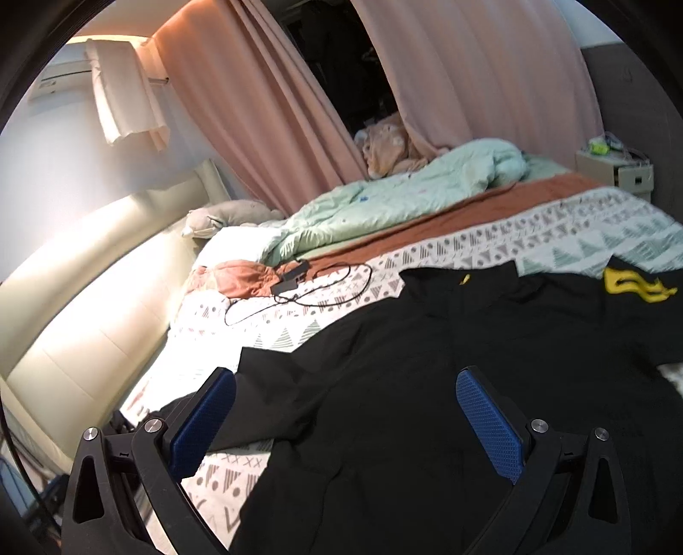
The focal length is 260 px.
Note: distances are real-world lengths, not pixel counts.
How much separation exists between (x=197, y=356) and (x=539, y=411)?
2.478 feet

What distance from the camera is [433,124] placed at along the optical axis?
3.403 ft

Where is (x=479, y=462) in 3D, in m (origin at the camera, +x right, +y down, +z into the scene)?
(0.133, 0.166, 0.196)

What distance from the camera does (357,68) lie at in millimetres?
1183

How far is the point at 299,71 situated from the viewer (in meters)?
0.959

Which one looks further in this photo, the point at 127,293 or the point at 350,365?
the point at 127,293

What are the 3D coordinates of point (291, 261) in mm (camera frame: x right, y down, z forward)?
(-187, -114, 906)

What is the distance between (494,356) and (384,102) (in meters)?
1.834

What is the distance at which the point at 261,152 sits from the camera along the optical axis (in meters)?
1.274

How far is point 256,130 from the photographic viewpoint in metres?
1.201

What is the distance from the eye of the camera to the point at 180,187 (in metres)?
1.146

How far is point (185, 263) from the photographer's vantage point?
1.043m

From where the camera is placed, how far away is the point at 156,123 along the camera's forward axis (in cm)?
88.9

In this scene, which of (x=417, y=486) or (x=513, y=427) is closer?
(x=513, y=427)

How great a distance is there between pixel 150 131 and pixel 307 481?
65.08 inches

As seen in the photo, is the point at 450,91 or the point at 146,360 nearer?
the point at 146,360

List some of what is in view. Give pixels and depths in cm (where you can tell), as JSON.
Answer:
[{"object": "shirt", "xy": [427, 376], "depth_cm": 32.0}, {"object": "nightstand", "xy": [615, 170]}]

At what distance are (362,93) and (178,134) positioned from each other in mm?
1218
